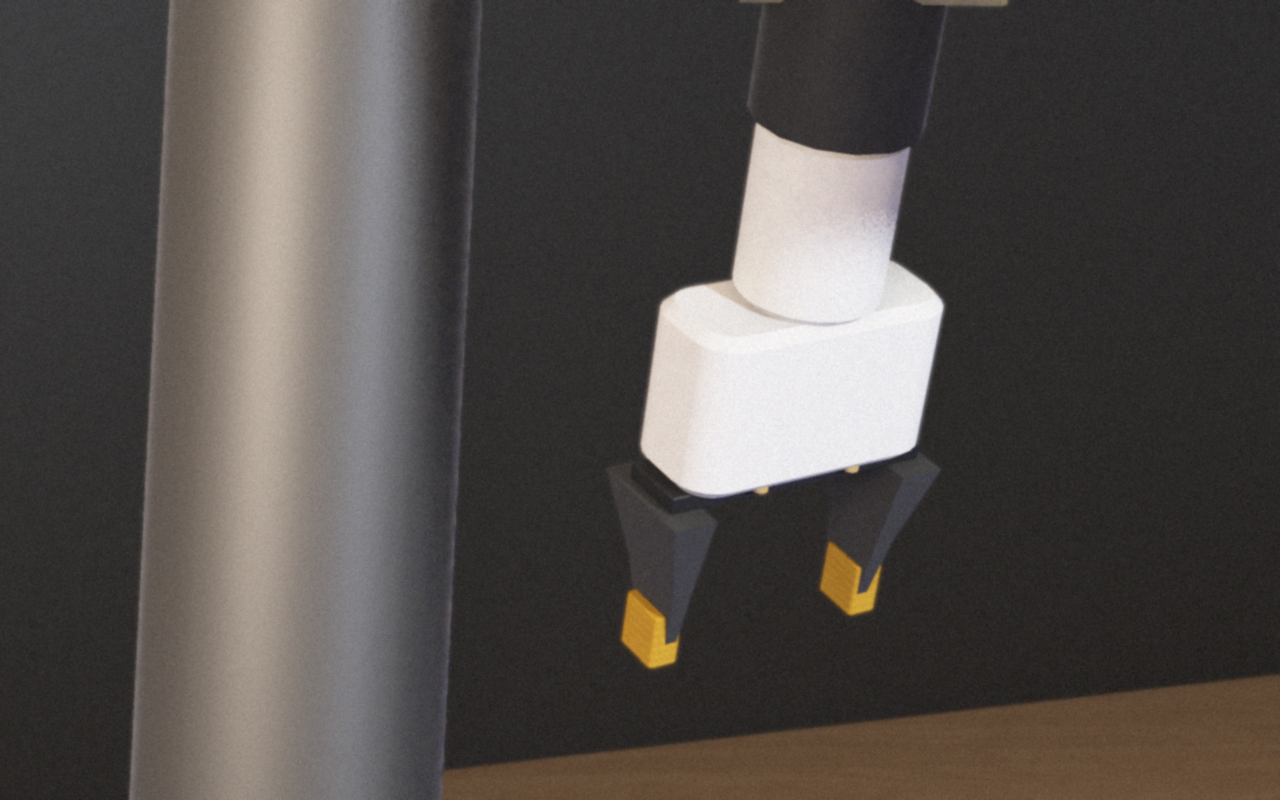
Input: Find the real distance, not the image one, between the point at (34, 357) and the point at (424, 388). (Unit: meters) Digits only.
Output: 3.50
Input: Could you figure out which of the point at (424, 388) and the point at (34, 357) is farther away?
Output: point at (34, 357)
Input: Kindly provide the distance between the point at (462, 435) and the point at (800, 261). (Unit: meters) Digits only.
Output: 3.35
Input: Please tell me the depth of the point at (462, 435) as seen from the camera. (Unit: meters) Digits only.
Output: 4.08
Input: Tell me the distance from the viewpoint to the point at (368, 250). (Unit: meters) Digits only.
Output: 0.41
